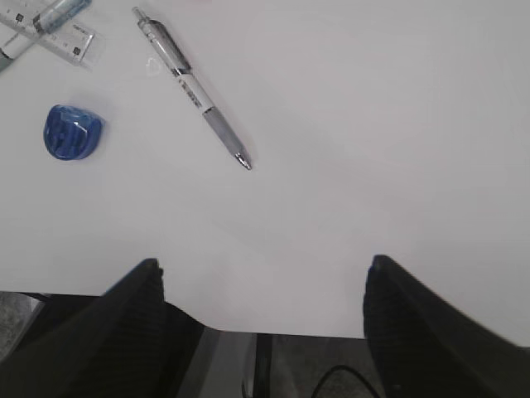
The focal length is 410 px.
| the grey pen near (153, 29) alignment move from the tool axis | 78 mm to the left, then 51 mm up |
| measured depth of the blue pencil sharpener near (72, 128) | 310 mm |
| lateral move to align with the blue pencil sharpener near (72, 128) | 140 mm to the left |
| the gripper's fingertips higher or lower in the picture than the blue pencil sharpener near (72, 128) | lower |
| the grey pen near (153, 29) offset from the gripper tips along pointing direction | 232 mm |
